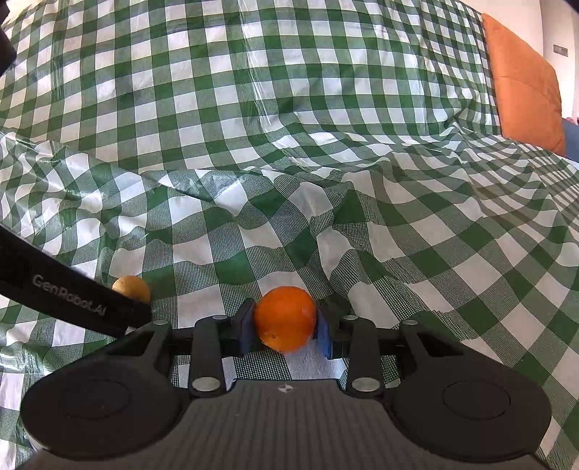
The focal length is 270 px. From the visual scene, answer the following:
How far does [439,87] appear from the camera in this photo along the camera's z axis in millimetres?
427

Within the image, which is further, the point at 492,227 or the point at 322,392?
the point at 492,227

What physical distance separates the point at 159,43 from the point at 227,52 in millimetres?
110

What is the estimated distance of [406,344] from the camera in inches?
2.98

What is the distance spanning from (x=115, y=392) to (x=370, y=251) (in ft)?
0.53

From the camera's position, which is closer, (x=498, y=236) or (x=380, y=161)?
(x=498, y=236)

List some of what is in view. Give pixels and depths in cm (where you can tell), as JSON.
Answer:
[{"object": "orange fruit", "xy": [285, 318], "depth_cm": 11.6}, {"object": "wrinkled green-and-white checked cloth", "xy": [290, 127], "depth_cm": 36.7}, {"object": "orange cushion", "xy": [521, 83]}]

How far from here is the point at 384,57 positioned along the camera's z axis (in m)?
0.39

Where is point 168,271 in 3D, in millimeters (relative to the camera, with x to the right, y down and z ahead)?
(-88, 21, 187)

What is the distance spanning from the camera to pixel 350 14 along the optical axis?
13.52 inches

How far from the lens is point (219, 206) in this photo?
241 mm

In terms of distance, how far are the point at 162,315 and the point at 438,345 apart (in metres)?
0.16

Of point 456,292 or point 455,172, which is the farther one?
point 455,172

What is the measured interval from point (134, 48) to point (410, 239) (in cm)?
44.8

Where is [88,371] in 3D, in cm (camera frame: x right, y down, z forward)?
(-5.2, 3.4, 5.1)

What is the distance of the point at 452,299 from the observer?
0.15 metres

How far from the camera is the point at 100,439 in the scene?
32 mm

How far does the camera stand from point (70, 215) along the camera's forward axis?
0.733ft
